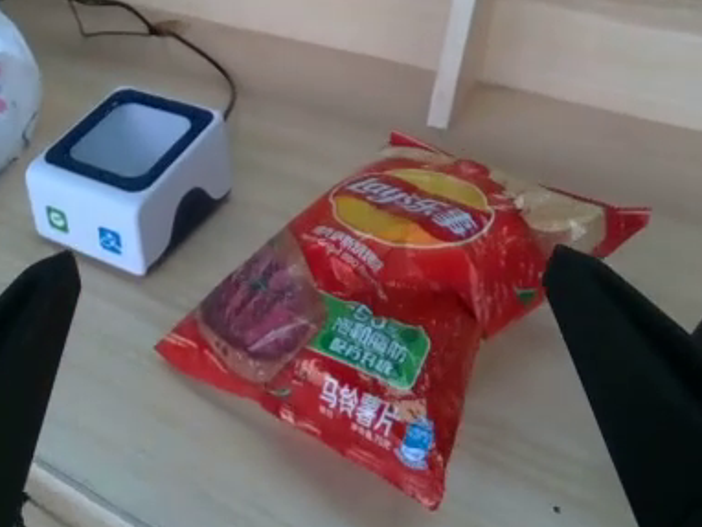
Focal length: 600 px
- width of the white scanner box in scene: 13 cm
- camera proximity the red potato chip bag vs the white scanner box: the red potato chip bag
